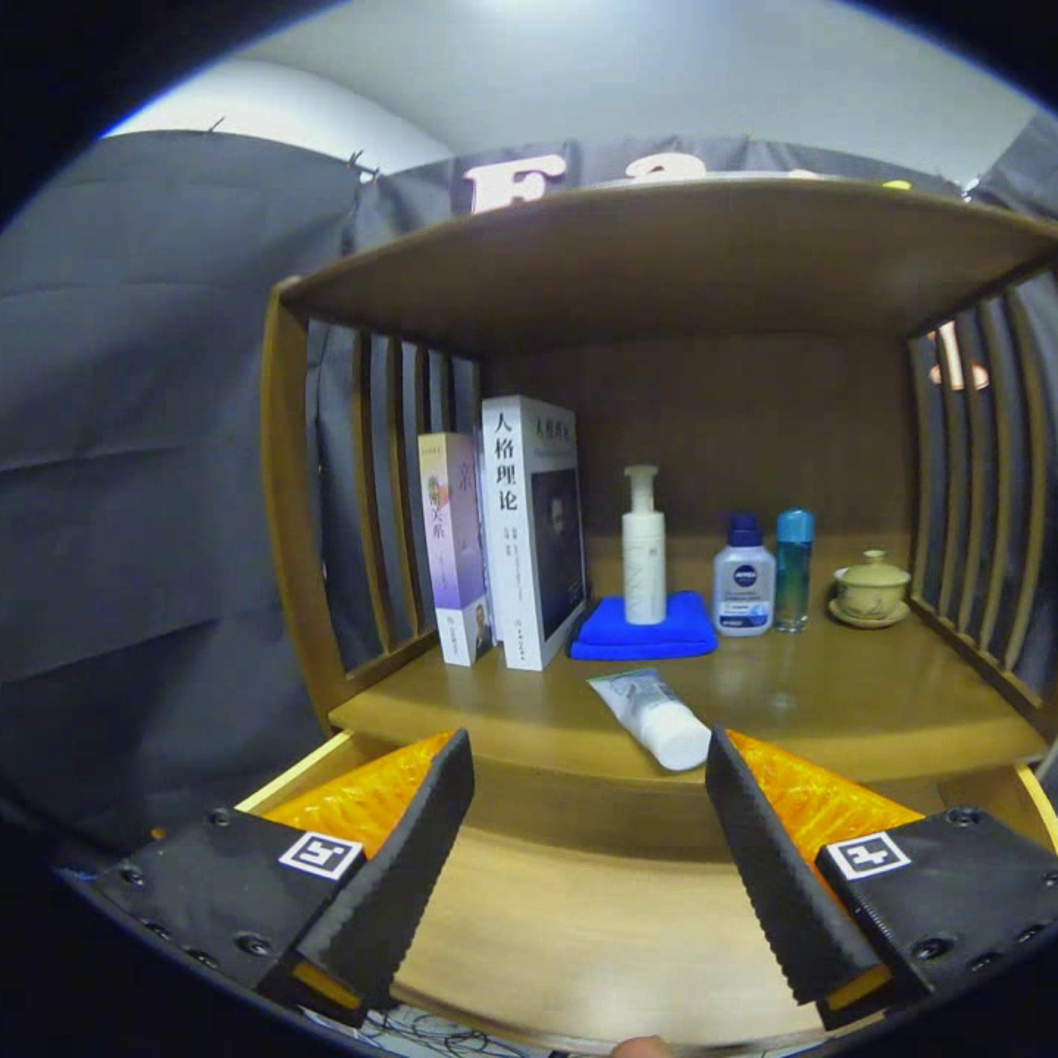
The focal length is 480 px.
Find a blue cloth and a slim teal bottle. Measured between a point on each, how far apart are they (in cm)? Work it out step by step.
Blue cloth: at (612, 641), depth ≈ 43.0 cm
Slim teal bottle: at (795, 523), depth ≈ 43.1 cm
Offset in the image plane ≈ 21.4 cm
Depth offset = 43.1 − 43.0 = 0.1 cm
Distance = √(offset in the image plane² + depth offset²) = √(21.4² + 0.1²) = 21.4 cm
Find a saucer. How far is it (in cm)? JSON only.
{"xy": [860, 622], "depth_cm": 43.5}
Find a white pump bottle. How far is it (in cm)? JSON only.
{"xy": [644, 531], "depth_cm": 46.8}
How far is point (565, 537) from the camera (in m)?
0.48
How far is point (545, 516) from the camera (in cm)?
42.7
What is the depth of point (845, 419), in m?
0.49
